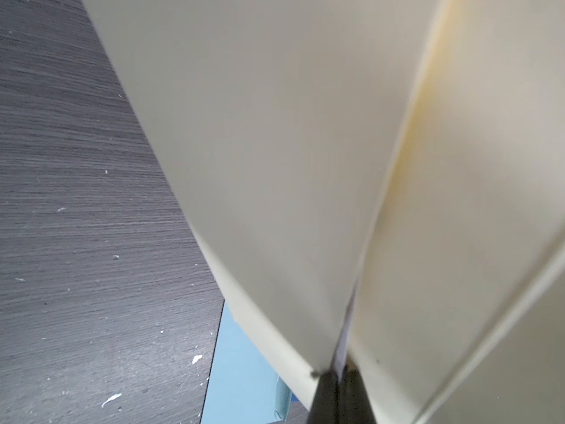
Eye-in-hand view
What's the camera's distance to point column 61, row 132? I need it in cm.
~27.4 cm
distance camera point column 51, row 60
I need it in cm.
~26.8 cm
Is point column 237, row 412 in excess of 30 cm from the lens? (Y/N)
Y
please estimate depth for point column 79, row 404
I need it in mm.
~293 mm
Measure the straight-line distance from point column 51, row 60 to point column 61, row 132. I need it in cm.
~5.1 cm
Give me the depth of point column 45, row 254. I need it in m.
~0.275 m
